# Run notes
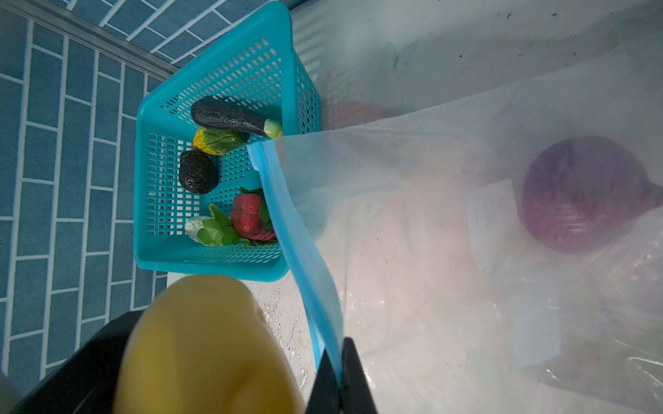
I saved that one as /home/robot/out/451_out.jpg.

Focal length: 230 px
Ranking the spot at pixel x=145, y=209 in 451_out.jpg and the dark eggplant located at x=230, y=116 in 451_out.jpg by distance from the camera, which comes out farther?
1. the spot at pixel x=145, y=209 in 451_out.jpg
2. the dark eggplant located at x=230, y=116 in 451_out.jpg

1

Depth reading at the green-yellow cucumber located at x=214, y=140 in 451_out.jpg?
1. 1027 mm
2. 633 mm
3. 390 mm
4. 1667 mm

3

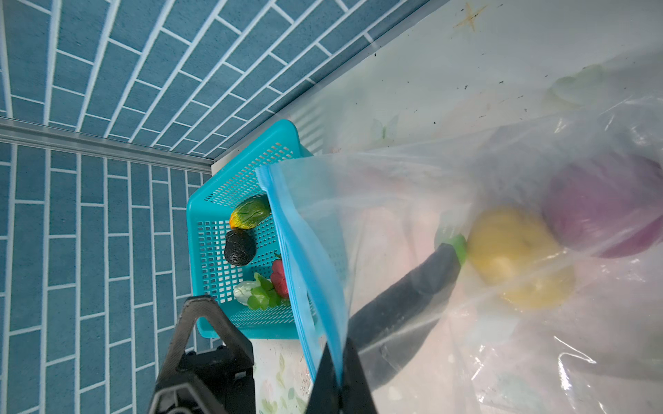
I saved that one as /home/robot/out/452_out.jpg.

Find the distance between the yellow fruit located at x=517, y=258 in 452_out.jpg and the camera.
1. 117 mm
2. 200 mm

2

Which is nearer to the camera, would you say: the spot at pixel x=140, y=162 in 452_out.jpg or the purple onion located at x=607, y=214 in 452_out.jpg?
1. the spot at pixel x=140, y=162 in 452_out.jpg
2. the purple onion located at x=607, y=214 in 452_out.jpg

2

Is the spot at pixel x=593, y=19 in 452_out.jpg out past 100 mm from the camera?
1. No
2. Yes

2

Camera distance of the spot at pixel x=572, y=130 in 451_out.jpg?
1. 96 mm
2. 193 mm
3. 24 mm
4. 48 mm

2

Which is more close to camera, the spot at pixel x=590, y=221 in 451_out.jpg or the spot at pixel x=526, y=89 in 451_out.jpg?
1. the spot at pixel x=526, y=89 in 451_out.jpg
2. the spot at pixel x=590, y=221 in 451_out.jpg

2

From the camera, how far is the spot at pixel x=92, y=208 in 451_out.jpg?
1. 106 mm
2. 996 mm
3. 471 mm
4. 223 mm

3

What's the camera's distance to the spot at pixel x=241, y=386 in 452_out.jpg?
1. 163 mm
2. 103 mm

1

